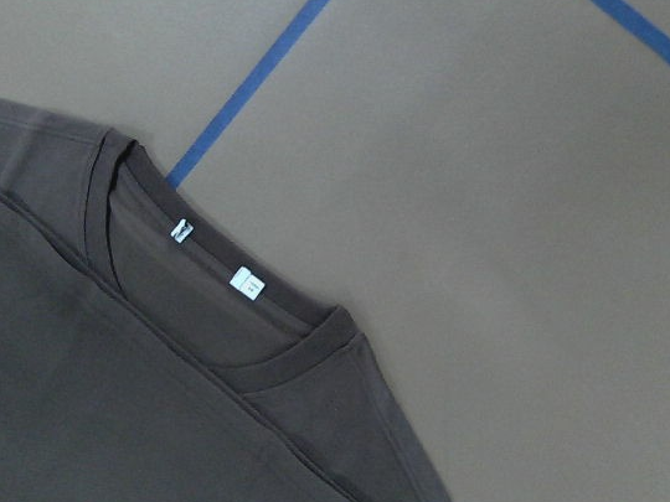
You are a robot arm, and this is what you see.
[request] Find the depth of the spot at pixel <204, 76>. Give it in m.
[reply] 0.347 m
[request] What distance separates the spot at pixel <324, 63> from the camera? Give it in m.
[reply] 0.331 m
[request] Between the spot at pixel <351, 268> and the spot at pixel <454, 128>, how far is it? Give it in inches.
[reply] 3.8 in
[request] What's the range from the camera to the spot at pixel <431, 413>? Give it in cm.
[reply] 33.0 cm
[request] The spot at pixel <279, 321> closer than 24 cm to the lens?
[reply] no
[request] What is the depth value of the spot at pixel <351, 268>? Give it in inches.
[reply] 13.2 in
